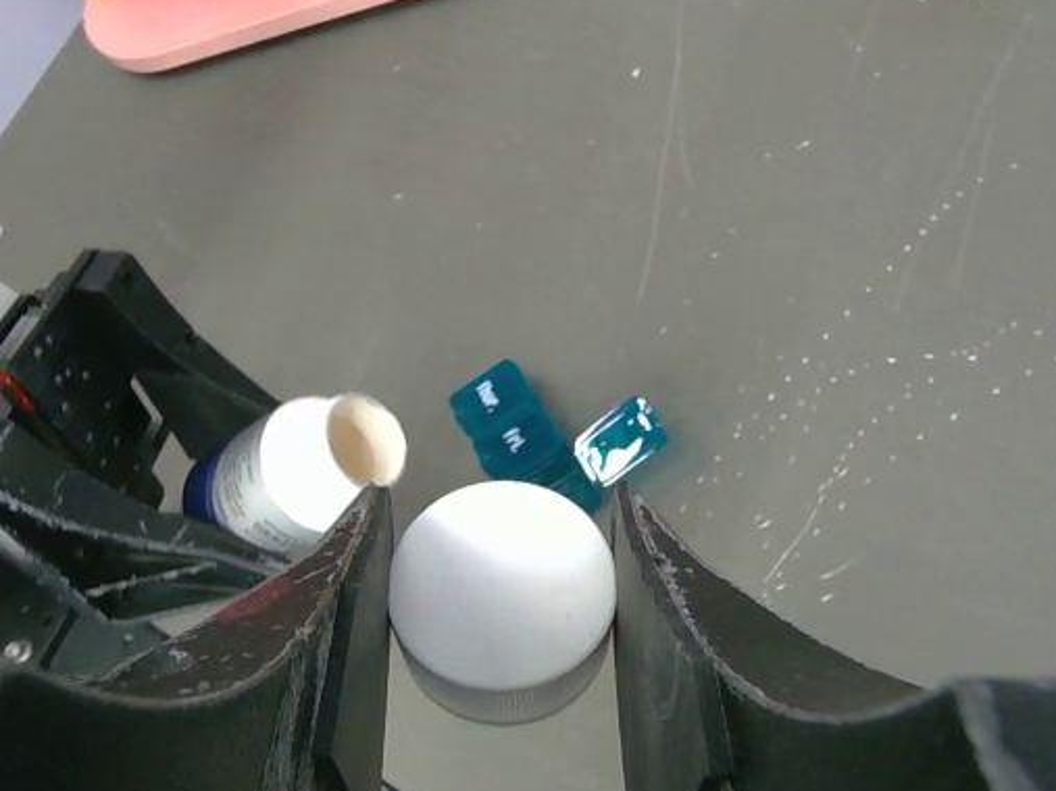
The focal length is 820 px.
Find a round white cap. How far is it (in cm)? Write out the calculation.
Position in the image: (500, 552)
Edges: (503, 481), (503, 723)
Size in the image = 723 - 481 = 242 px
Actual size ~ 4.0 cm
Depth = focal length * actual size / size in the image = 820 * 4.0 / 242 = 13.6 cm
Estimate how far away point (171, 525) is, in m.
0.28
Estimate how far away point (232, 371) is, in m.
0.32
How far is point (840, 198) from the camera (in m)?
0.41
